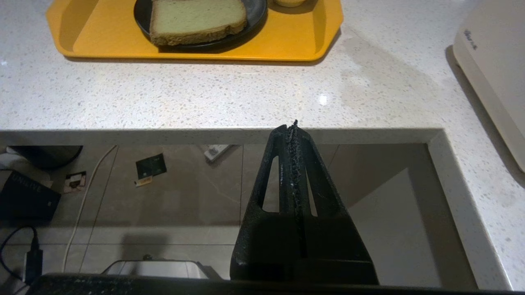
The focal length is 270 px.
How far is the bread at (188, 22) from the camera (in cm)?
37.4
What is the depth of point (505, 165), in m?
0.302
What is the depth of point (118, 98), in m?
0.346
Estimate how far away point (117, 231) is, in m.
1.103
